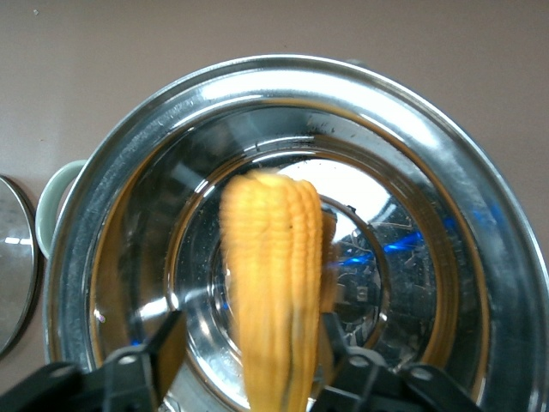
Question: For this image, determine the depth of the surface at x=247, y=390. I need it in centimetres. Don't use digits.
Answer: Eighteen centimetres

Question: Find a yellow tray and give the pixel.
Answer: No yellow tray visible

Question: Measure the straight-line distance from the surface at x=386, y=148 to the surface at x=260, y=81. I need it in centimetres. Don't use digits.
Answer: Seven centimetres

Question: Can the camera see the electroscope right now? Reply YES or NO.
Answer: NO

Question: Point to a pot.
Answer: x=283, y=112

